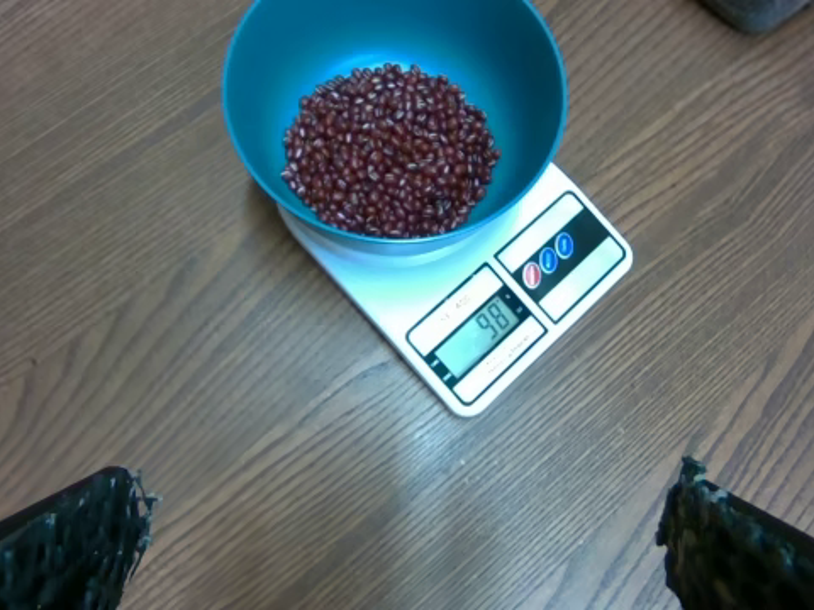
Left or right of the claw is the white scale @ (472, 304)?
Right.

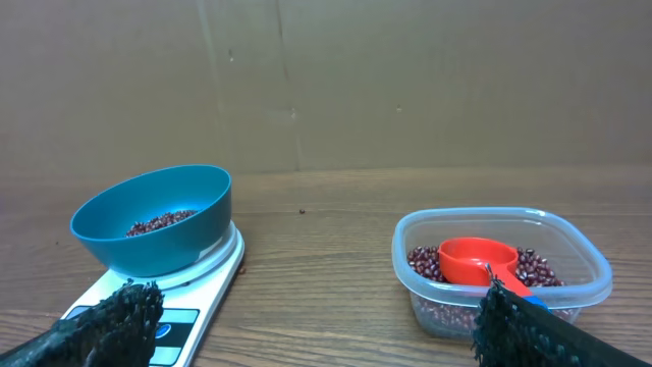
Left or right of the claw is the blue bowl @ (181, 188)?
Left.

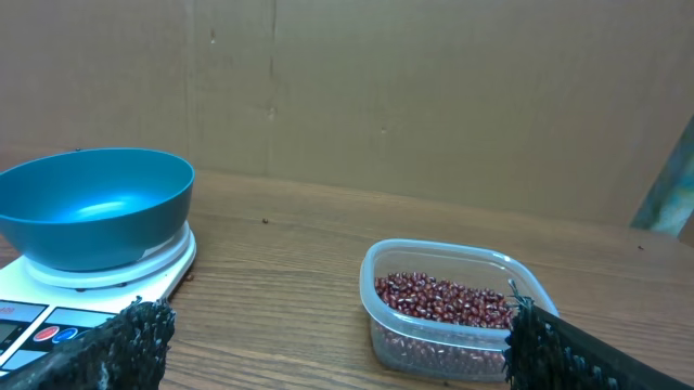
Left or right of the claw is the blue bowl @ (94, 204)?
Left.

